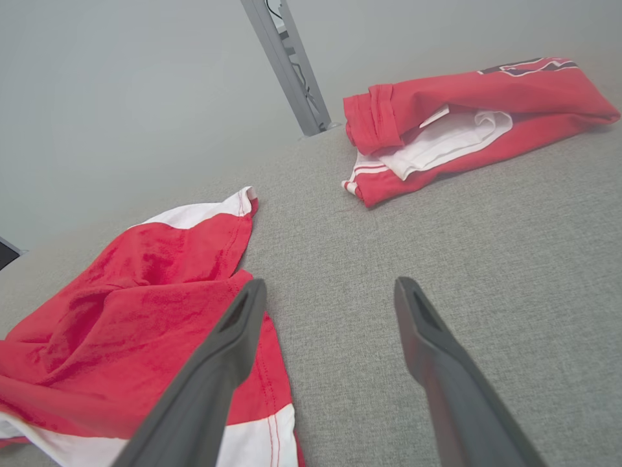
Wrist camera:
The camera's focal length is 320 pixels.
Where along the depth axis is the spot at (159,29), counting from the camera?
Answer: 0.598 m.
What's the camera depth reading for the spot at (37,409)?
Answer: 0.212 m.
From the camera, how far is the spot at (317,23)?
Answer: 0.595 m.
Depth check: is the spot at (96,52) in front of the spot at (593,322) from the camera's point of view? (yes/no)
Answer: No.
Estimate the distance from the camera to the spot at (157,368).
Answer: 0.212 m.
